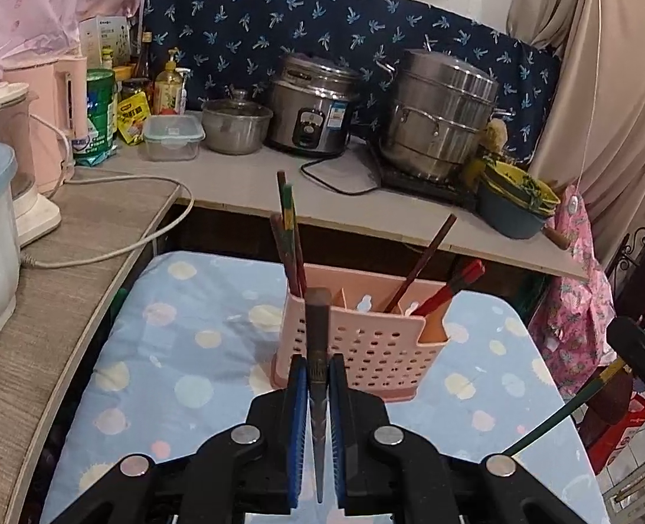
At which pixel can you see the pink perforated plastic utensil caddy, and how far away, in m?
[364,353], 0.371 m

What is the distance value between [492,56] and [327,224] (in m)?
0.920

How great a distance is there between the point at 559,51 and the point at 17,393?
165.4cm

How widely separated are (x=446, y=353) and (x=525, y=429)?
0.564 ft

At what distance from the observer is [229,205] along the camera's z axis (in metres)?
0.674

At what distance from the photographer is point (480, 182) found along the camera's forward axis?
0.925 meters

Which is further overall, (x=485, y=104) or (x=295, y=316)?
(x=485, y=104)

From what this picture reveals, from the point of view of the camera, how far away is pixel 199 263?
568mm

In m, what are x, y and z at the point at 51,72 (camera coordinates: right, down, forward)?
(-0.451, -0.321, 0.416)

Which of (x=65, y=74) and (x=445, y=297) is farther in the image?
(x=65, y=74)

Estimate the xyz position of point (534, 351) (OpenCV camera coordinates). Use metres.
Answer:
(0.383, 0.160, 0.561)

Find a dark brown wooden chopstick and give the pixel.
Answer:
(317,353)

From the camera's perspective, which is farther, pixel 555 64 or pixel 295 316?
pixel 555 64

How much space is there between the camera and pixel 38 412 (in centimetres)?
23.8

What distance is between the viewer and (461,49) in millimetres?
1005

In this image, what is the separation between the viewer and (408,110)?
2.707 ft

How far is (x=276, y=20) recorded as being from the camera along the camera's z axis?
955mm

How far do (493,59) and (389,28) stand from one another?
0.385 metres

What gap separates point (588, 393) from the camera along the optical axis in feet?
0.527
